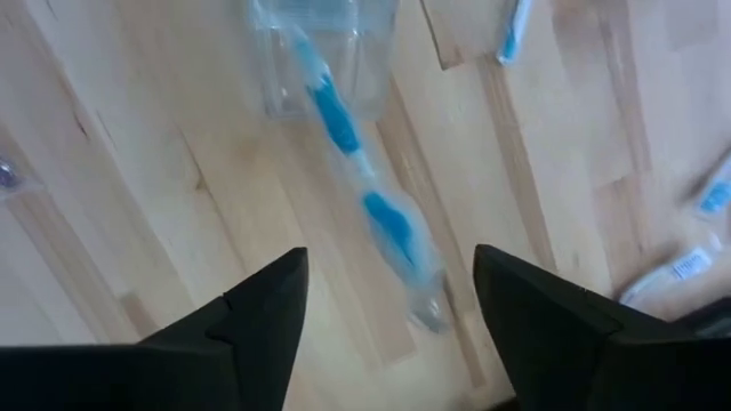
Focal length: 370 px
In terms of distance to the camera, which is greater: the surface at x=661, y=216 or the surface at x=173, y=61? Return JSON. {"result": "surface at x=661, y=216"}
depth of the surface at x=572, y=359 relative to the surface at x=688, y=388, how much more
[millimetres] Return JSON. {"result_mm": 22}
Need depth of the surface at x=690, y=38 from the camera. [millimetres] Return JSON. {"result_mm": 278}
Guess how far the surface at x=131, y=118 is from the lens. [millimetres] Return JSON. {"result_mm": 230}
